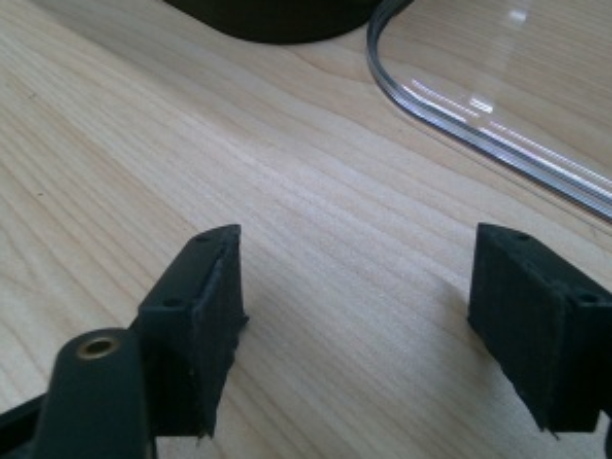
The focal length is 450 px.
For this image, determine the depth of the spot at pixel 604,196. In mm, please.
roughly 123 millimeters

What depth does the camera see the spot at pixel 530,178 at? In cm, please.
roughly 12.6 centimeters

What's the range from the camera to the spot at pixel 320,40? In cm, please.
roughly 15.8 centimeters

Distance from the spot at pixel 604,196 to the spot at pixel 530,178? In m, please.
roughly 0.020 meters

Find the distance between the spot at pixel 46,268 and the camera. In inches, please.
roughly 4.5 inches

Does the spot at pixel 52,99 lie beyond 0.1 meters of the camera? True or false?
true

